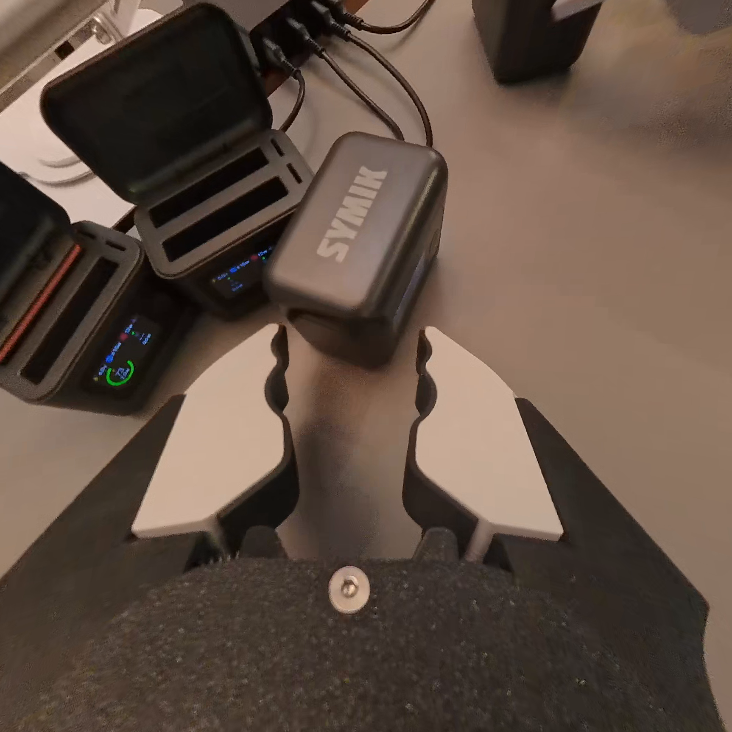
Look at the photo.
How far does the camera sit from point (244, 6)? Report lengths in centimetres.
~20.5 cm
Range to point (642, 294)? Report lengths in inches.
~6.2 in
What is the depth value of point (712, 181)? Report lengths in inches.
~6.5 in
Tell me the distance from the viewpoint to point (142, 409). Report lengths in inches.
~6.8 in
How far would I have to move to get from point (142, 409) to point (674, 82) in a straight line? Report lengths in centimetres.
~32.8 cm
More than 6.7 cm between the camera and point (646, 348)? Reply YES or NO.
YES
